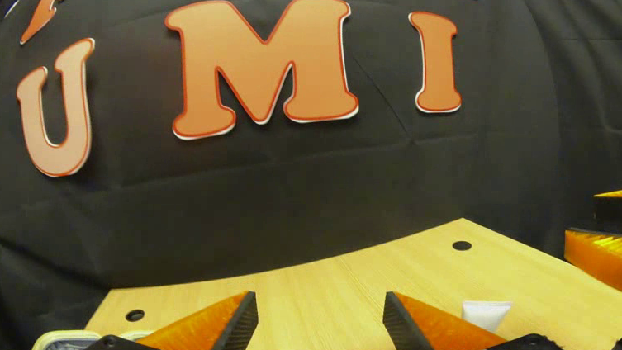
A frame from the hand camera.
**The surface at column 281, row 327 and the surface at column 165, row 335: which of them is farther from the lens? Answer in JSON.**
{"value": "surface at column 281, row 327"}

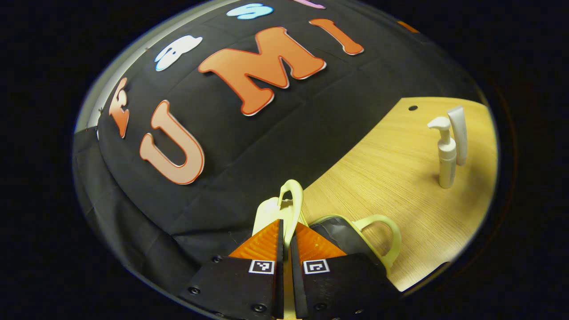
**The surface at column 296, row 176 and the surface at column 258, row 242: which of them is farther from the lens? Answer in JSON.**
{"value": "surface at column 296, row 176"}

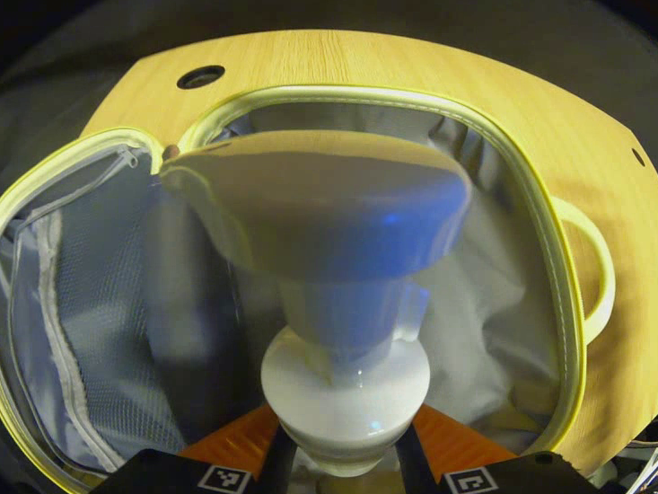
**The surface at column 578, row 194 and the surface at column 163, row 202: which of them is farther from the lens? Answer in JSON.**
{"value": "surface at column 578, row 194"}

